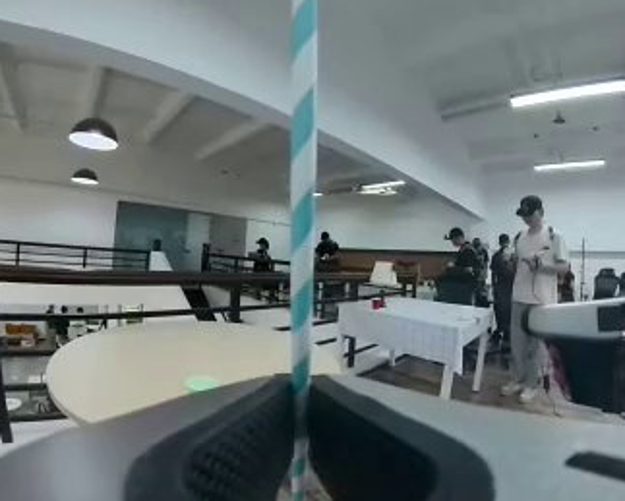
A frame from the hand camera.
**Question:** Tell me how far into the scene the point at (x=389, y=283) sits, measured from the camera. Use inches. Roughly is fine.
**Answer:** Roughly 86 inches.

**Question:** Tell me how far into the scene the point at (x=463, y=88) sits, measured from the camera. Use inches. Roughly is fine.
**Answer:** Roughly 140 inches.

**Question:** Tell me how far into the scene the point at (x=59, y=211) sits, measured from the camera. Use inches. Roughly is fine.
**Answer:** Roughly 185 inches.

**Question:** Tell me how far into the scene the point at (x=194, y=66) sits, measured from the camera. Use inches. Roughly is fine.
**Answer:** Roughly 56 inches.

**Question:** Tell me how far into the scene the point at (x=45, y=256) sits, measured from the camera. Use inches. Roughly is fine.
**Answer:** Roughly 179 inches.

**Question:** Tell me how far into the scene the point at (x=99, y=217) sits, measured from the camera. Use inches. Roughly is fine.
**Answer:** Roughly 210 inches.

